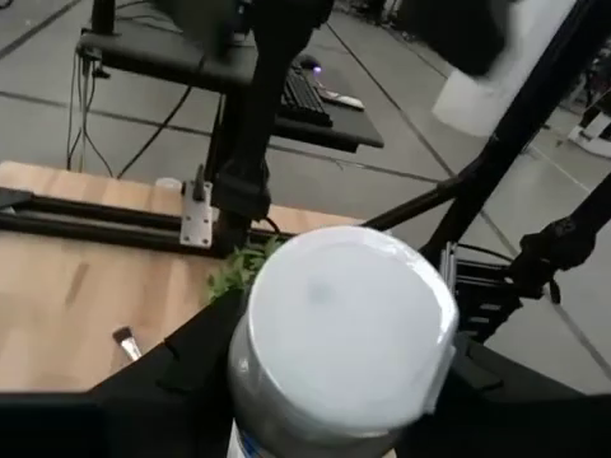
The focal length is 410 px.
Q: Camera-to-white cap @ 341,325 range (feet)?
A: 0.2 feet.
Q: Which of the spot at 343,99 and the spot at 437,180 is the camera farther from?
A: The spot at 437,180.
Q: Is the spot at 378,169 at a shallower depth than the spot at 107,118? Return a boolean.
A: False
